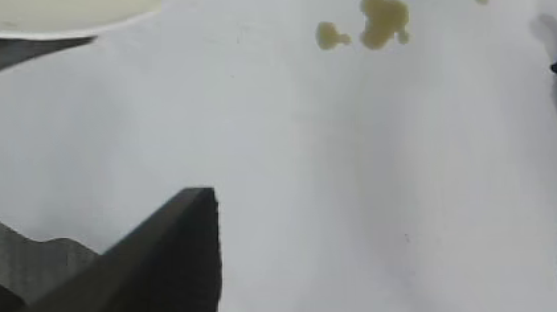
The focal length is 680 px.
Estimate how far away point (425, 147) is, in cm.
35.9
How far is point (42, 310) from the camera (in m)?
0.081
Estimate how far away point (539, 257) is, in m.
0.342
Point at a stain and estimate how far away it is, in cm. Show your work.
Location: (386, 15)
Endpoints: (367, 20), (408, 20)
Size in pixels = 408 - 367 = 41 px
Real size ≈ 2.3 cm
Depth = focal length · real size / size in pixels = 680 · 2.3 / 41 = 38.1 cm
